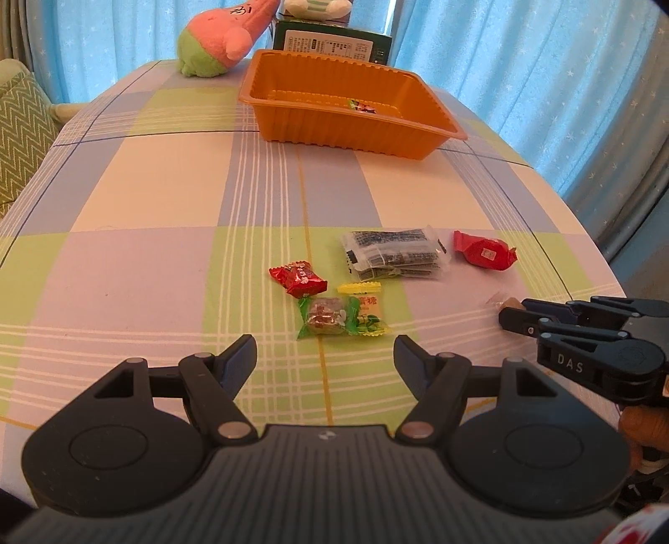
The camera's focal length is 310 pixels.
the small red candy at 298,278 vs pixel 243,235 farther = pixel 243,235
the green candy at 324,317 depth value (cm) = 18.9
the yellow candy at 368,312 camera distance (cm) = 20.6
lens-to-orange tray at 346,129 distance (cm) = 33.1
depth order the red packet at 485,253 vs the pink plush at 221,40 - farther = pink plush
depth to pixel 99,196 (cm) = 24.5
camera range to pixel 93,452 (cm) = 4.2
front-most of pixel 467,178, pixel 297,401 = pixel 297,401
